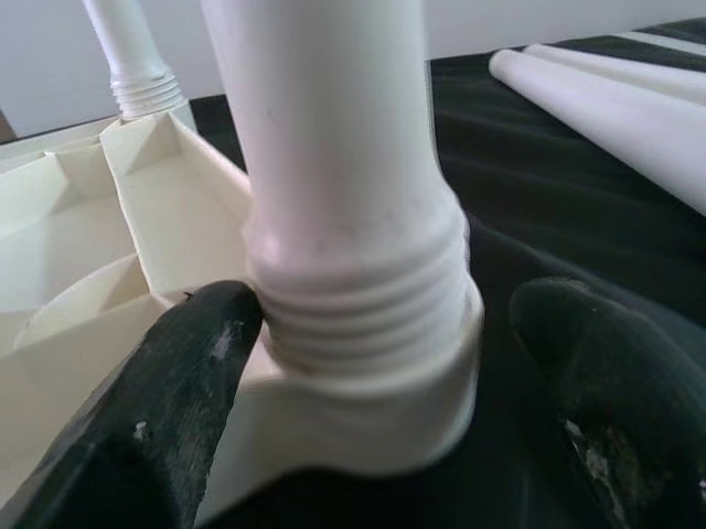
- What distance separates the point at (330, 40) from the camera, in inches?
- roughly 2.5 inches
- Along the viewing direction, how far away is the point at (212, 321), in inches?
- roughly 3.0 inches
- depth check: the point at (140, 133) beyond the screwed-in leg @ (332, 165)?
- yes
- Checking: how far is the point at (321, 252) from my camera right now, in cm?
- roughly 7.7 centimetres
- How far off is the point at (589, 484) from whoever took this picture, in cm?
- roughly 7.1 centimetres
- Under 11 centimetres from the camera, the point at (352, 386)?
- yes
